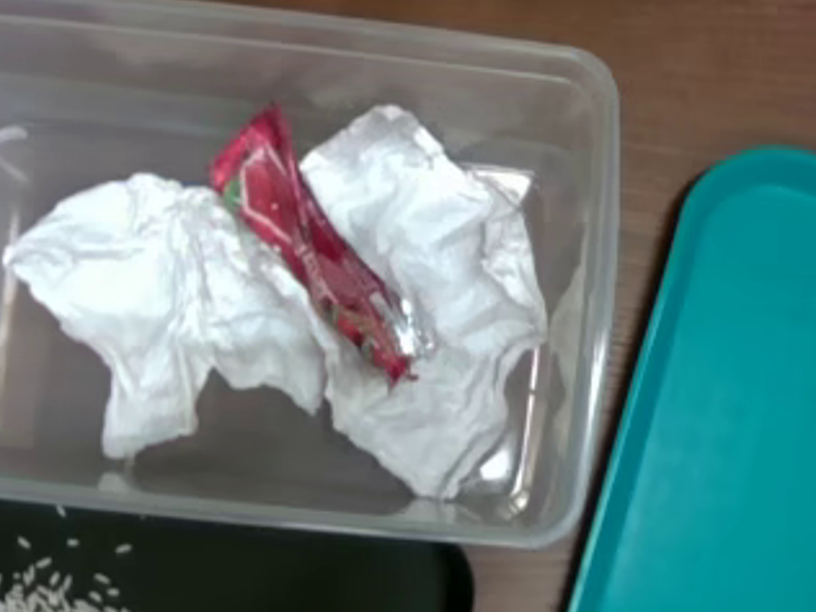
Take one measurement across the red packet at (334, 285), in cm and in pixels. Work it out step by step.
Real span ≈ 12.8 cm
Endpoints: (239, 136), (396, 381)
Span in pixels = √((396 - 239)² + (381 - 136)²) = 291 px
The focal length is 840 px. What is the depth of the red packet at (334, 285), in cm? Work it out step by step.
Distance from the camera = focal length × real span / span in pixels = 840 × 12.8 / 291 = 36.9 cm
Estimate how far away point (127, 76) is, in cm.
35.4
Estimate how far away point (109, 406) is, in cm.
38.0
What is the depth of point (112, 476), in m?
0.374
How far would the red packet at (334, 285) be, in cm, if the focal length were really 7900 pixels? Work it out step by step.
Distance from the camera = focal length × real span / span in pixels = 7900 × 12.8 / 291 = 347.5 cm
